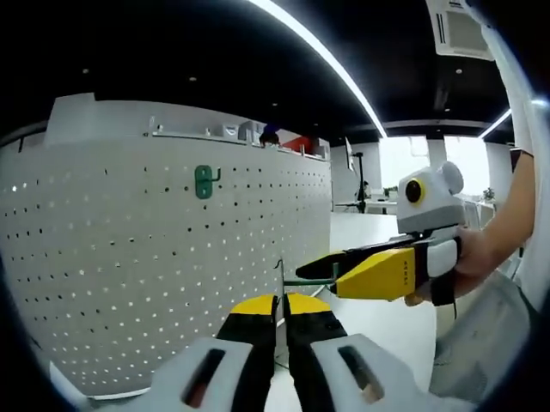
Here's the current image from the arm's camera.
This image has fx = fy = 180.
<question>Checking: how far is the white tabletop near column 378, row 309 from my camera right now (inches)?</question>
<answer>14.0in or so.</answer>
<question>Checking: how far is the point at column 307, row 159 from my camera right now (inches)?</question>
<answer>16.2in or so.</answer>
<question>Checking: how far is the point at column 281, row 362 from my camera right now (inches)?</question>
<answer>9.5in or so.</answer>
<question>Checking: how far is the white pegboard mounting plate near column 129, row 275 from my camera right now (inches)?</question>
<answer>5.8in or so.</answer>
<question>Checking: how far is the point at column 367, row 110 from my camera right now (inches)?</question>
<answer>110.6in or so.</answer>
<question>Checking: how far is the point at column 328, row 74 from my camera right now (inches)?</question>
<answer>89.8in or so.</answer>
